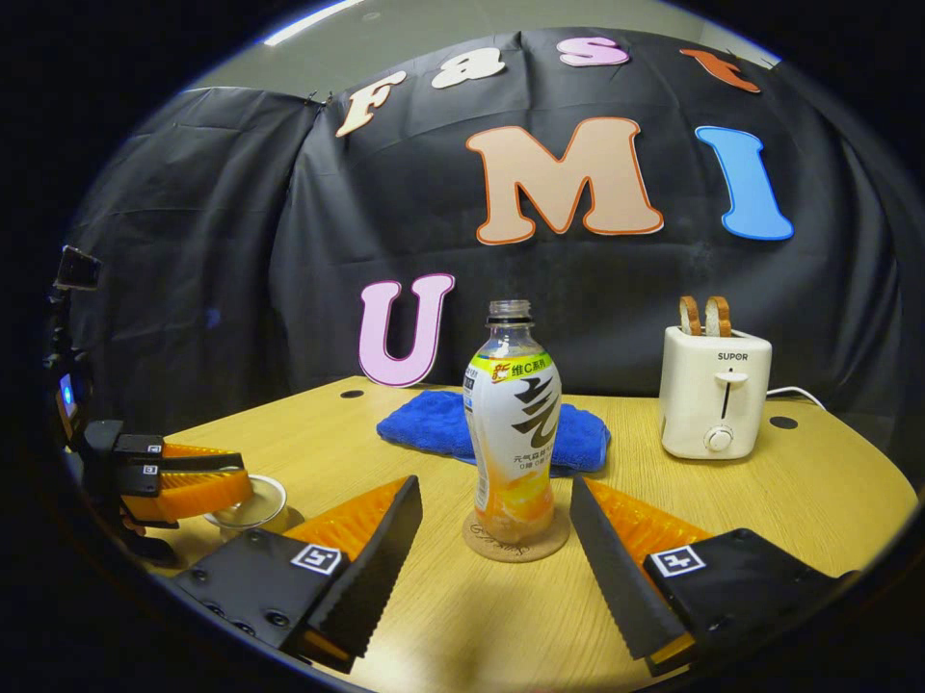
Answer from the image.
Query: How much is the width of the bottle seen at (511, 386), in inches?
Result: about 2.1 inches
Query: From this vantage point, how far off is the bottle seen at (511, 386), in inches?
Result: about 6.5 inches
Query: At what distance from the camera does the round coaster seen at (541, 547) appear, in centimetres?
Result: about 20.1 centimetres
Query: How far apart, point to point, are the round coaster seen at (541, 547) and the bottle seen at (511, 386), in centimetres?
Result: about 16.1 centimetres
